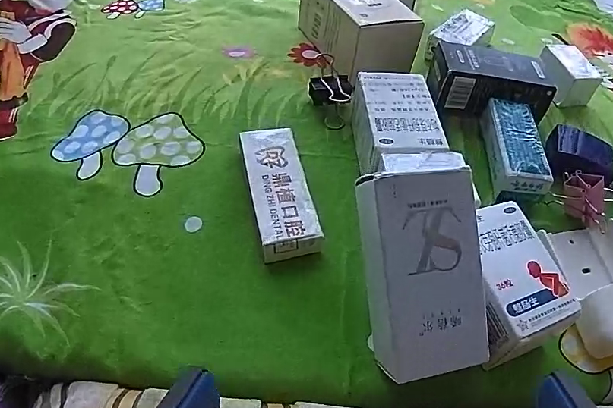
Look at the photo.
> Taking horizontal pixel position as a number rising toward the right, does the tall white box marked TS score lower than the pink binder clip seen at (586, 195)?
yes
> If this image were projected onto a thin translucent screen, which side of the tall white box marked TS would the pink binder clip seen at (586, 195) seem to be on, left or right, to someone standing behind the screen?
left
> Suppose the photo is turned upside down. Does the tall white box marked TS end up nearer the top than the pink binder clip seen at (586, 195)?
yes
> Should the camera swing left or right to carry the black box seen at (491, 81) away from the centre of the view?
left
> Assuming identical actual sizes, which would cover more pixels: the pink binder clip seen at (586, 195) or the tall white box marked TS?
the tall white box marked TS
